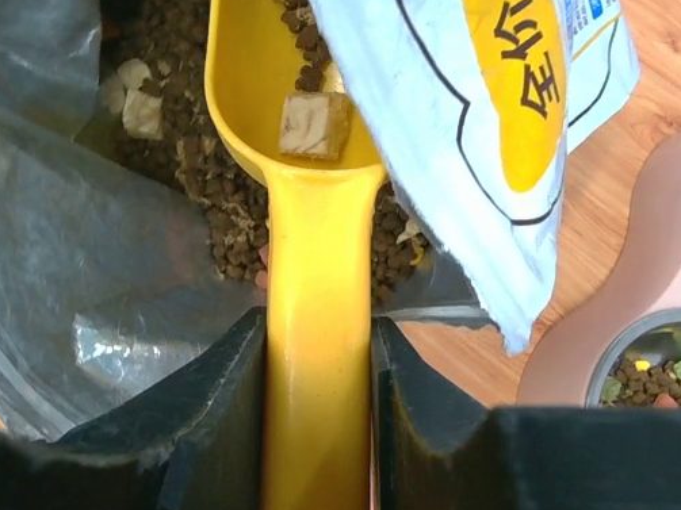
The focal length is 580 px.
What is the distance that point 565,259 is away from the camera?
1.250 feet

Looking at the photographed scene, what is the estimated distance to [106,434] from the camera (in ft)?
0.242

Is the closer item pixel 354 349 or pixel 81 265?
pixel 354 349

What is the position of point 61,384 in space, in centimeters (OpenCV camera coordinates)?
(-8.2, 3.8, 17.1)

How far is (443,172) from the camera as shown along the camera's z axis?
0.450ft

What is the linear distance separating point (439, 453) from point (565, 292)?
36.3cm

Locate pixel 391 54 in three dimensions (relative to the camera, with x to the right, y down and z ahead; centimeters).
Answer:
(1.2, -4.5, 13.1)

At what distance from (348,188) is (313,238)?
0.045ft

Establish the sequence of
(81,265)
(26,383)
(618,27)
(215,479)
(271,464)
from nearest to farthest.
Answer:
(215,479), (271,464), (26,383), (81,265), (618,27)

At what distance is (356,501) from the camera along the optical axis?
0.355 feet

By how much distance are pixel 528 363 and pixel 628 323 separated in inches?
2.59

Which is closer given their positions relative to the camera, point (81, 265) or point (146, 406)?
point (146, 406)

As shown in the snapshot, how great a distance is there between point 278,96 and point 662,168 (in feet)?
1.050

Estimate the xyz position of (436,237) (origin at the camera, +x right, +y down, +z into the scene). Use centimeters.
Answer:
(2.2, -0.4, 13.4)

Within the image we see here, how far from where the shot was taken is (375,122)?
128 millimetres

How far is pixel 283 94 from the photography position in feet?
0.529

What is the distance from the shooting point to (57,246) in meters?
0.177

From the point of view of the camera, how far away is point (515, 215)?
0.483 feet

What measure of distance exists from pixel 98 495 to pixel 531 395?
33.6 cm

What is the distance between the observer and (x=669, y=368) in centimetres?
35.7

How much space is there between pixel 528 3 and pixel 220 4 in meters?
0.079

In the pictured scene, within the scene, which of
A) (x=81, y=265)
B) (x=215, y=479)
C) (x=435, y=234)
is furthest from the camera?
(x=81, y=265)

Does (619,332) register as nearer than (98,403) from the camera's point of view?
No
